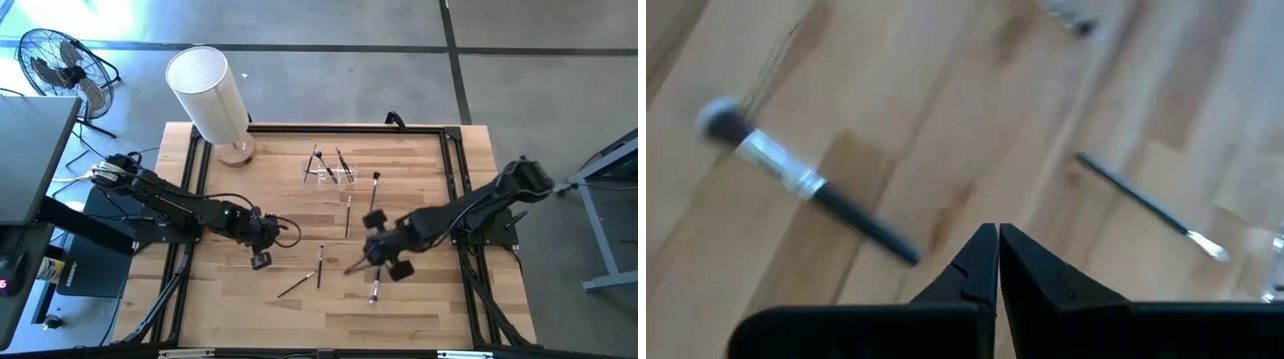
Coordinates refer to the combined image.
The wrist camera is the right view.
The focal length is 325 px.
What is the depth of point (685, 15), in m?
0.17
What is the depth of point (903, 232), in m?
0.20
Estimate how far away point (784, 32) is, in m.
0.18
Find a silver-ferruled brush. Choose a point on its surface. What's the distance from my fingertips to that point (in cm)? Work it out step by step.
Where the fingertips would meet: pixel (1002, 236), depth ≈ 10.9 cm
Silver-ferruled brush: pixel (805, 184), depth ≈ 17.9 cm
Forward = object depth - fingertip depth = 17.9 - 10.9 = 7.0 cm
Right of the fingertips ≈ -10.2 cm
Down from the fingertips ≈ -1.6 cm
Distance = √(forward² + right² + down²) = √(7.0² + (-10.2)² + (-1.6)²) = 12.5 cm
